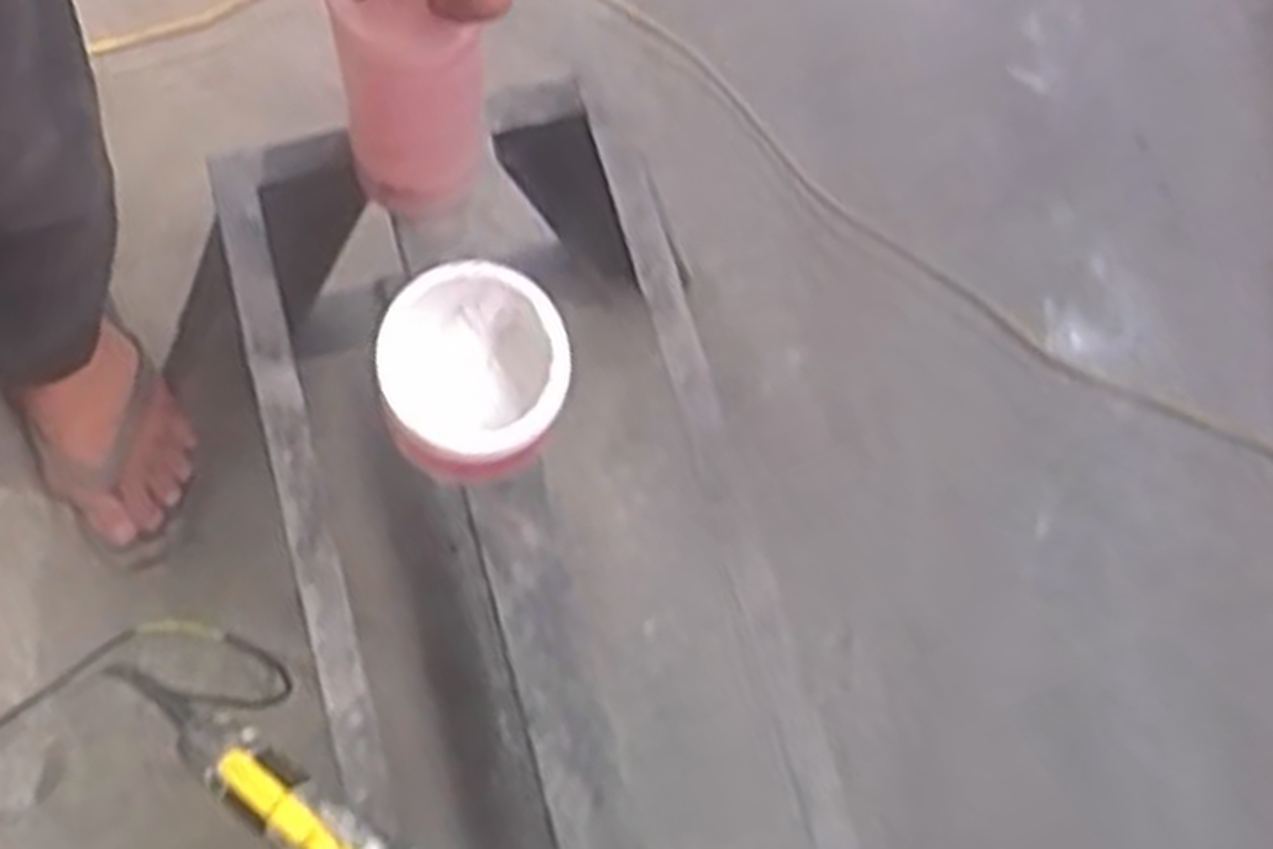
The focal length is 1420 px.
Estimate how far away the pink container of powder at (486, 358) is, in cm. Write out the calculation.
Endpoints: (473, 260), (473, 483)
True size: about 12.2 cm
Size in the image = 483 - 260 = 223 px
Depth = focal length * true size / size in the image = 1420 * 12.2 / 223 = 77.7 cm
